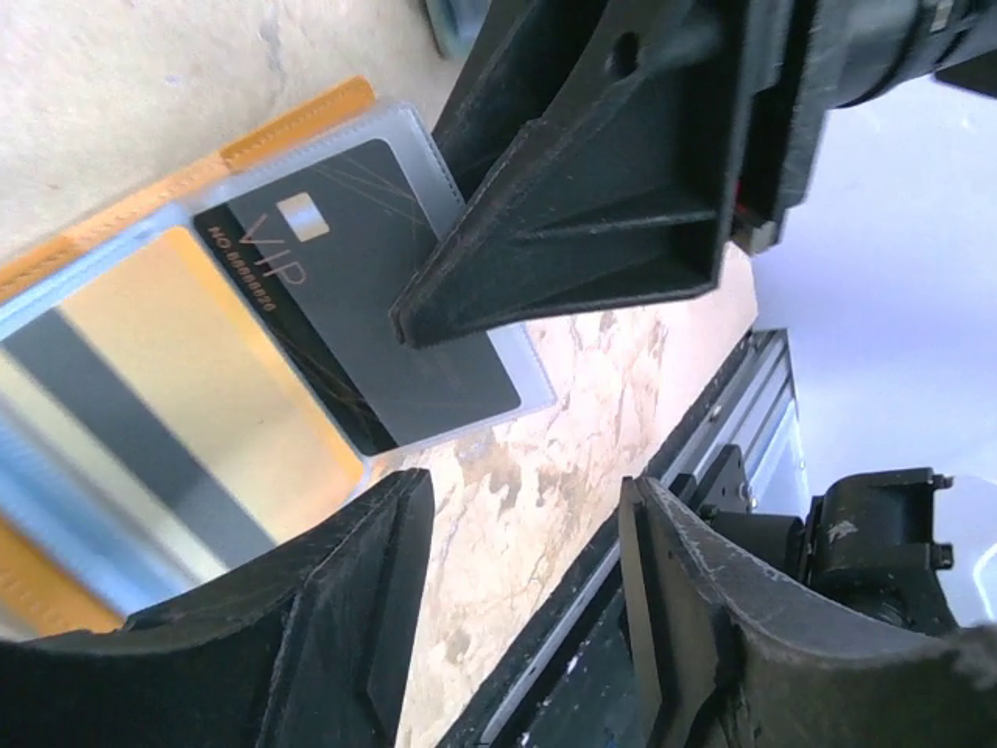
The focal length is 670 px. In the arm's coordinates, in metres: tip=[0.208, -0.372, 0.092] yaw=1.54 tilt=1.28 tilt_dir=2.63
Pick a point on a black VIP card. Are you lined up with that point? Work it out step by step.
Black VIP card: at (359, 298)
Spot straight below the gripper: (317, 487)
Offset right in the image ≈ -0.011 m (measured parallel to the ground, though from here the point appears right of the landing spot)
Offset up in the image ≈ 0.048 m
Image right, in the arm's axes = (cos(yaw), sin(yaw)) = (cos(1.54), sin(1.54)) = (0.031, 1.000)
Image up, in the arm's axes = (-sin(yaw), cos(yaw)) = (-1.000, 0.031)
Move = offset right × image right + offset up × image up = -0.011 × (0.031, 1.000) + 0.048 × (-1.000, 0.031) = (-0.048, -0.010) m
Goal = tip + move = (0.208, -0.372) + (-0.048, -0.010) = (0.160, -0.382) m
Length of the move = √((-0.048)² + (-0.010)²) = 0.049 m
Lined up (within 0.02 m)? 0.049 ≥ 0.02, so no
